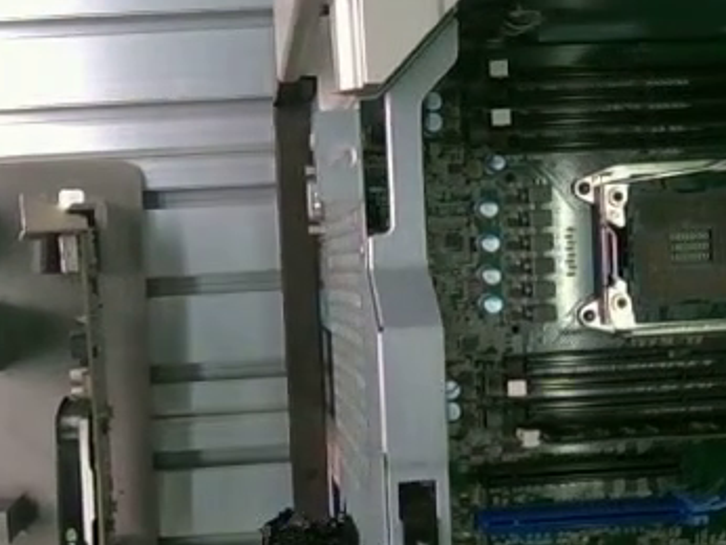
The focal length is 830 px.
pixel 426,294 camera range ... 0.221 meters
pixel 399,313 vs pixel 17,451 closest ... pixel 399,313
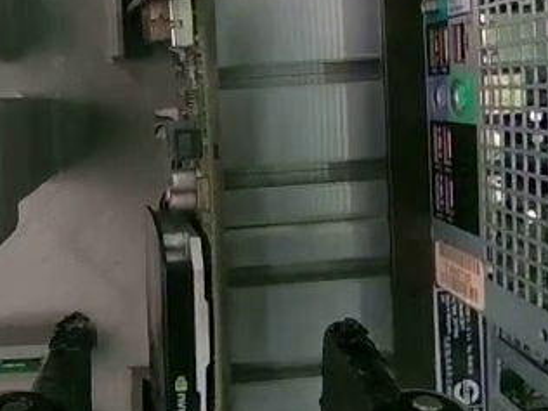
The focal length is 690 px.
pixel 342,354 camera range ... 0.139 meters
pixel 502,65 vs pixel 16,137 closest ... pixel 16,137
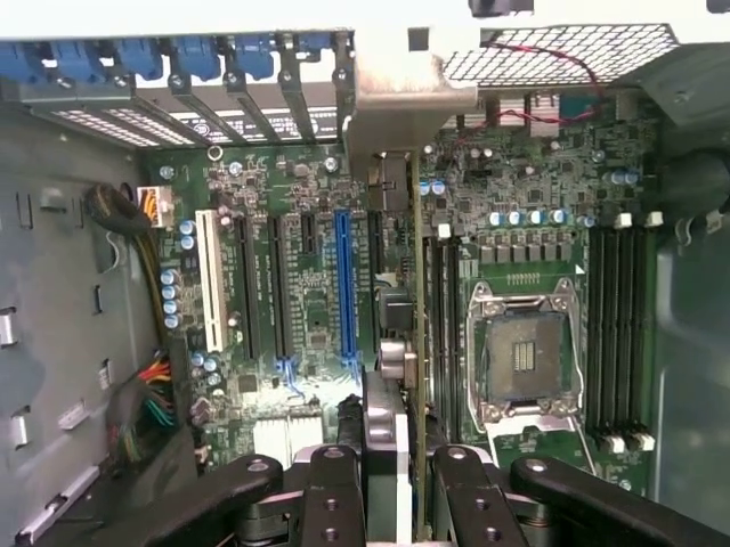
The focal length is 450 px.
pixel 173,242 camera range ... 0.277 meters
pixel 221,503 vs pixel 228,225 closest ... pixel 221,503
